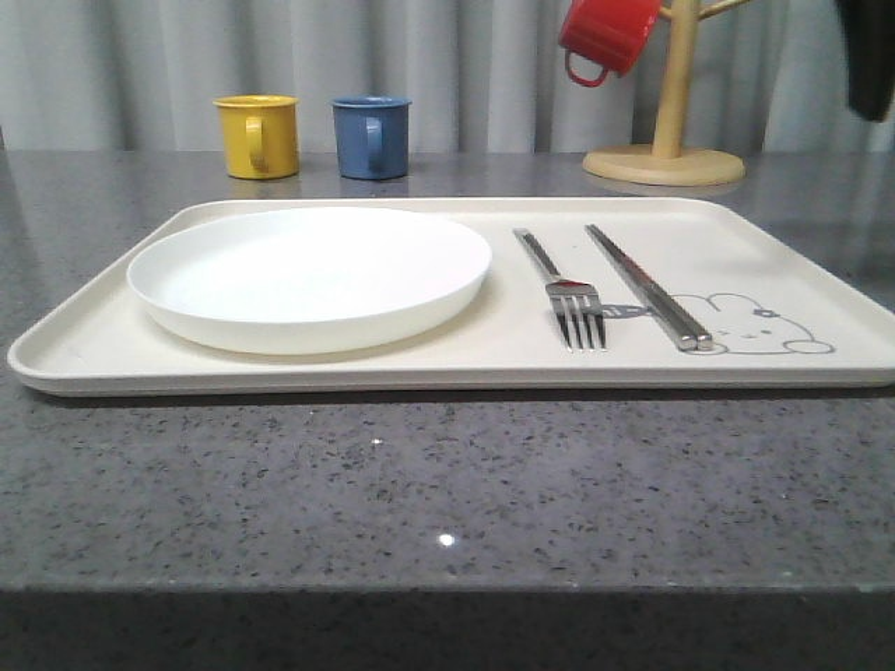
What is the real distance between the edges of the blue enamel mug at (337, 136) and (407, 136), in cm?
6.4
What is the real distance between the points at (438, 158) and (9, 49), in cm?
47.4
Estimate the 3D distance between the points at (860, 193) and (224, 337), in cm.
77.7
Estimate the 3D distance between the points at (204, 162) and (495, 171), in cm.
32.9
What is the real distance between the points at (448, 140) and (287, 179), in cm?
20.9
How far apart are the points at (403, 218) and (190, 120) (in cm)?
44.3
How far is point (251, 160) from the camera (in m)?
0.62
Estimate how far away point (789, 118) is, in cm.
75.6
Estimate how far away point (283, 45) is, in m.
0.80
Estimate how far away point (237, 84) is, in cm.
76.0
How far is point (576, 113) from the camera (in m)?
0.77
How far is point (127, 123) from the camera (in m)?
0.82
